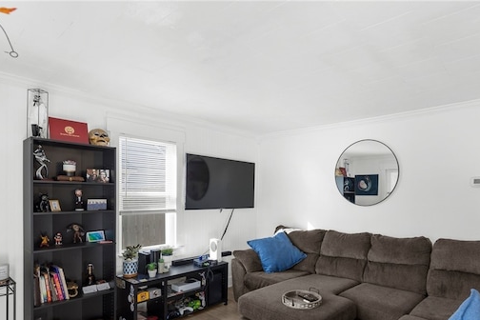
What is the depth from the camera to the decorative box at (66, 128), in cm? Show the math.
Edge pixels: (48, 128), (88, 133)
Physical span across the line of sight ≈ 37.1 cm
Span in the image = √((88 − 48)² + (133 − 128)²) = 40 px
Focal length ≈ 310 px
Depth = focal length × physical span ÷ span in the image = 310 × 37.1 ÷ 40 = 287.5 cm
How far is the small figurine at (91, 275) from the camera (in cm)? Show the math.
Edge pixels: (90, 262), (90, 285)
Physical span across the line of sight ≈ 22.0 cm
Span in the image = 285 − 262 = 23 px
Depth = focal length × physical span ÷ span in the image = 310 × 22.0 ÷ 23 = 296.5 cm
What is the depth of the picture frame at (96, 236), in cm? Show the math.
Edge pixels: (85, 237), (105, 235)
Physical span across the line of sight ≈ 19.0 cm
Span in the image = √((105 − 85)² + (237 − 235)²) = 20 px
Depth = focal length × physical span ÷ span in the image = 310 × 19.0 ÷ 20 = 294.5 cm
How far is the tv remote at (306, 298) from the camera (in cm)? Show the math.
Edge pixels: (299, 294), (315, 301)
Physical span across the line of sight ≈ 15.1 cm
Span in the image = √((315 − 299)² + (301 − 294)²) = 17 px
Depth = focal length × physical span ÷ span in the image = 310 × 15.1 ÷ 17 = 275.4 cm
